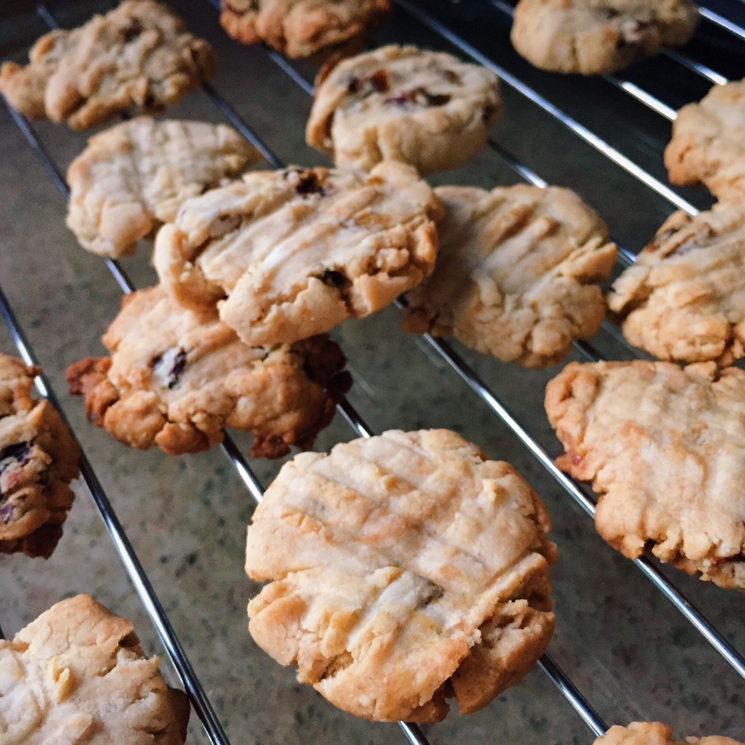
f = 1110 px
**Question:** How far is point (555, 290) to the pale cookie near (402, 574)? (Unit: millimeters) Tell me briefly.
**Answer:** roughly 80 millimeters

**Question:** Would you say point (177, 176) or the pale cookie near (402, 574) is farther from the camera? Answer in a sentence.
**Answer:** That would be point (177, 176).

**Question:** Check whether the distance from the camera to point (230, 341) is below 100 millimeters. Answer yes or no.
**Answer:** No

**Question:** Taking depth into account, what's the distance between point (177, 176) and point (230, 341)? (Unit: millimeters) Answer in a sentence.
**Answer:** It's about 56 millimeters.

